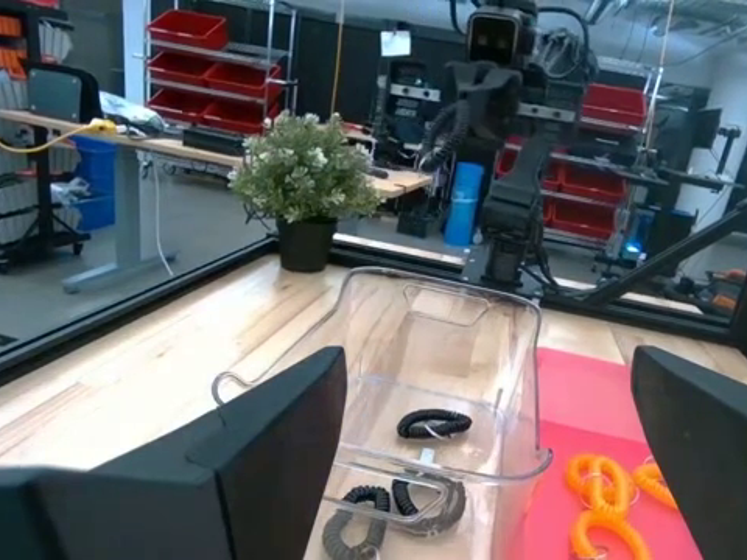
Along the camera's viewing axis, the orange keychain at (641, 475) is forty-one centimetres out.
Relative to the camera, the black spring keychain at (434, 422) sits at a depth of forty-three centimetres.
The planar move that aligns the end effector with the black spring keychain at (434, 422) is two centimetres to the left and twenty centimetres down.
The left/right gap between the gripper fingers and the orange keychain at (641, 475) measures fifteen centimetres to the right.
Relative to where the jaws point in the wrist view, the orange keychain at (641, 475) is twenty-three centimetres down.
